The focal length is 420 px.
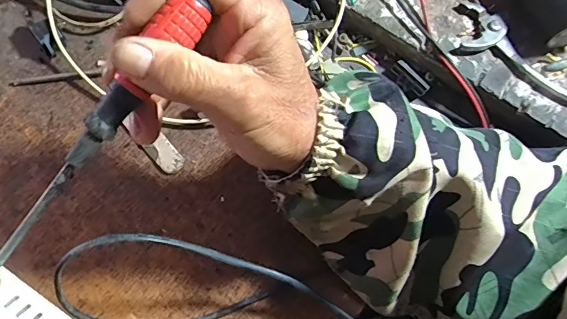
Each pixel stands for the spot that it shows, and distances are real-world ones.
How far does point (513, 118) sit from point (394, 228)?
0.191 meters

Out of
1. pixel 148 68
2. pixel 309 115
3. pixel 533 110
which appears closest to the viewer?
pixel 148 68

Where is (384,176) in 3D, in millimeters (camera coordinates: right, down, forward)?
(55, 9, 233)

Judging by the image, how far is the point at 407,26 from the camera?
372 mm

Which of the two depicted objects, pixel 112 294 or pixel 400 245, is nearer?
pixel 400 245

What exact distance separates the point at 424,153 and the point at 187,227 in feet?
0.630

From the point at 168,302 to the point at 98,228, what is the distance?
0.265 ft

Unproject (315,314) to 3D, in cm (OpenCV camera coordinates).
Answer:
(2.4, 11.7, 32.0)

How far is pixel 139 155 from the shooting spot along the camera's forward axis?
348mm

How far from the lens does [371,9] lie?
37.4 cm

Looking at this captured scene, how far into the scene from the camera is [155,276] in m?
0.321

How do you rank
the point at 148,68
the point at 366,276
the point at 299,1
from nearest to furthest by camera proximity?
the point at 148,68, the point at 366,276, the point at 299,1

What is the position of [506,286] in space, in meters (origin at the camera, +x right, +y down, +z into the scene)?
(0.154, 0.088, 0.299)

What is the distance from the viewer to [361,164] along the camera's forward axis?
231mm

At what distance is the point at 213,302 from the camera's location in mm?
318

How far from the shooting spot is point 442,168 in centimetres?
24.8

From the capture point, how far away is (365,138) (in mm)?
228

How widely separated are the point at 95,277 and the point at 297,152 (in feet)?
0.665

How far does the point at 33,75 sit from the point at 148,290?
21.8cm

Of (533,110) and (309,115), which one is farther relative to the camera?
(533,110)

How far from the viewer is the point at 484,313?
0.301 metres

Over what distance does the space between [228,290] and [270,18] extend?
0.208 meters

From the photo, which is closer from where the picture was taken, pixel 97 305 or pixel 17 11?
pixel 97 305
